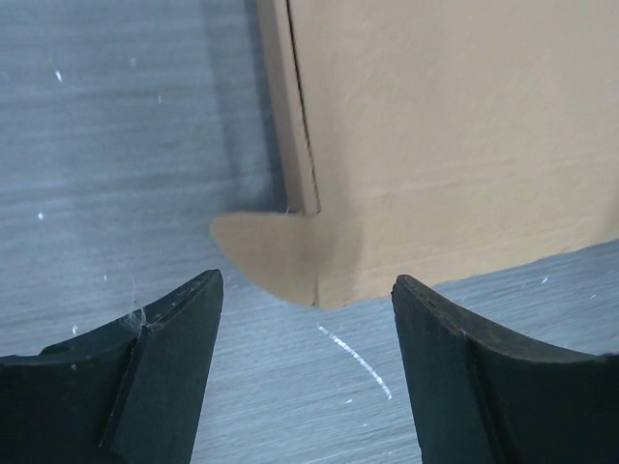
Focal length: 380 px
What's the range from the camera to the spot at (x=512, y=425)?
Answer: In camera coordinates, the spot at (x=512, y=425) has a depth of 6.4 centimeters.
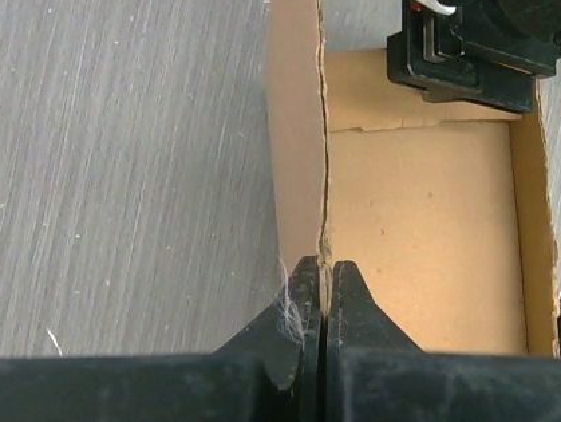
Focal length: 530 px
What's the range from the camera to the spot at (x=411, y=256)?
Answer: In camera coordinates, the spot at (x=411, y=256) has a depth of 38.6 centimeters.
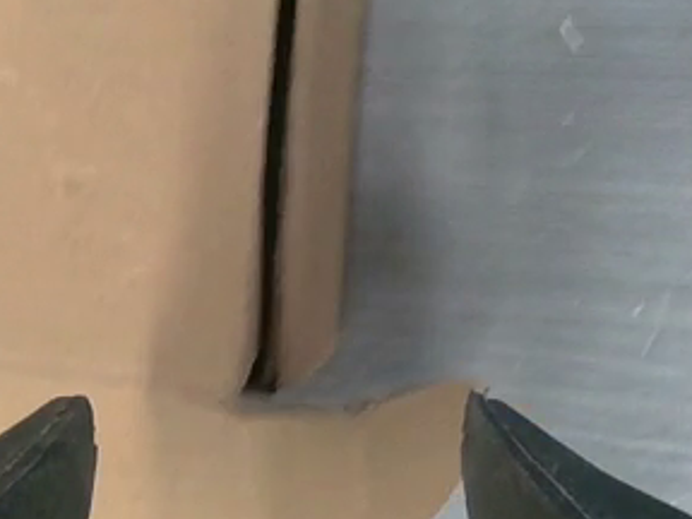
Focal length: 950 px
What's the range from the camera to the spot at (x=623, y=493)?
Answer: In camera coordinates, the spot at (x=623, y=493) has a depth of 10.2 centimeters.
